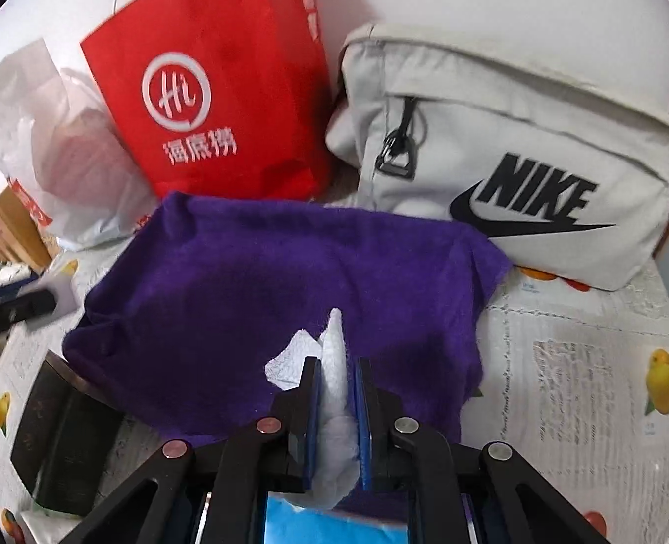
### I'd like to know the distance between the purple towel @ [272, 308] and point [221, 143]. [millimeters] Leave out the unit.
171

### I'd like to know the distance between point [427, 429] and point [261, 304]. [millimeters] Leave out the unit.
190

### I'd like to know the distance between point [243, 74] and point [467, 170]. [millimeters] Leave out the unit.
194

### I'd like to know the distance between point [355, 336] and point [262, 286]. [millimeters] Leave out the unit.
94

